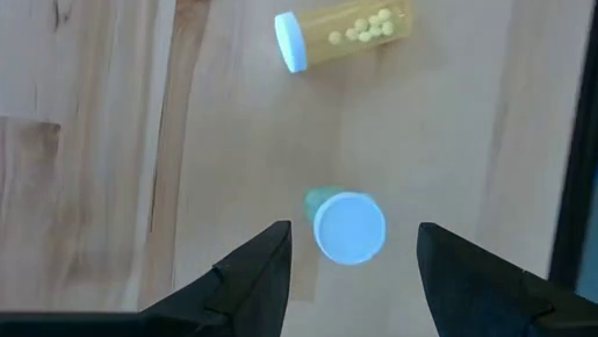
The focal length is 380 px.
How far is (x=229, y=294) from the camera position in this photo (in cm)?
6.5

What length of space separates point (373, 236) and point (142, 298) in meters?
0.130

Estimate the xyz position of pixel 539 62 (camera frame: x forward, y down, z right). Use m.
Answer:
(0.210, -0.063, 0.141)

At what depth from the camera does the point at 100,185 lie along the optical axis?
19.1 centimetres

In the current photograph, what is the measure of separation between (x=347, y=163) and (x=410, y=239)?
0.058m

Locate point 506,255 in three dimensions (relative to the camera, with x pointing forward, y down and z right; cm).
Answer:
(21.7, 5.2, 12.6)

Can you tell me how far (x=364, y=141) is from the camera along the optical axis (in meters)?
0.203

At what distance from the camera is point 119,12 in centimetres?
18.7

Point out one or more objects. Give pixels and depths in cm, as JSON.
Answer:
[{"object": "green bottle", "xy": [348, 228], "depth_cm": 13.5}]

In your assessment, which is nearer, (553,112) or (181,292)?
(181,292)

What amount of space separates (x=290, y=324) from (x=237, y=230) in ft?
0.198

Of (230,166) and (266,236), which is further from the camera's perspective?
(230,166)

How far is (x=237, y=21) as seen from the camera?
0.193 m

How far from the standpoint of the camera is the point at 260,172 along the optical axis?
199 mm

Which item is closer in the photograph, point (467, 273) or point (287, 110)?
point (467, 273)

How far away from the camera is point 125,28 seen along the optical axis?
7.39 inches

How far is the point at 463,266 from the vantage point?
0.247 feet

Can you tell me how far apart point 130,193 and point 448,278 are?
0.162m
